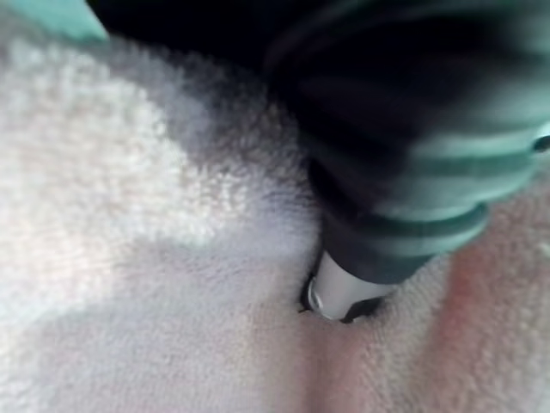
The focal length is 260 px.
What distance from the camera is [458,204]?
0.239 feet

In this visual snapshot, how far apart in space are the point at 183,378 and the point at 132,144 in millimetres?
90

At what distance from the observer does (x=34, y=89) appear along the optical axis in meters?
0.078

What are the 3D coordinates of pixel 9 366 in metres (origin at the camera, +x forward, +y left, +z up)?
(0.093, 0.100, -0.056)

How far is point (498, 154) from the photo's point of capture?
0.061 metres

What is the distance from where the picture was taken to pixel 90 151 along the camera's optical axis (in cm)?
8.6

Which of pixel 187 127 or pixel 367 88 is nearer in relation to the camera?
pixel 367 88

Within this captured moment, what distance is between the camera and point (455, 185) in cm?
6.7

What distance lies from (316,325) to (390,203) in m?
0.064

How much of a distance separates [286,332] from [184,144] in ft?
0.282

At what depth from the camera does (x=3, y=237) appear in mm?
87

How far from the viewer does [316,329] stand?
0.360ft

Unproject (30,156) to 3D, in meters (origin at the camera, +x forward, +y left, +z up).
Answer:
(0.083, 0.081, 0.019)

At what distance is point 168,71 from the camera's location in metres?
0.087

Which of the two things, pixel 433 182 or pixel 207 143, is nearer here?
pixel 433 182

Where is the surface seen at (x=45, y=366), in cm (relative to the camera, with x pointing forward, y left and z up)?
(9.7, 8.9, -5.7)

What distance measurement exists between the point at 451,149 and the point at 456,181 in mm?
10

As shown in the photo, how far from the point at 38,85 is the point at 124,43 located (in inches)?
1.12

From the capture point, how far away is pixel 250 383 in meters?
0.110

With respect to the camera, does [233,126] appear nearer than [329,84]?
No

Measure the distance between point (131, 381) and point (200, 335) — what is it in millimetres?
30
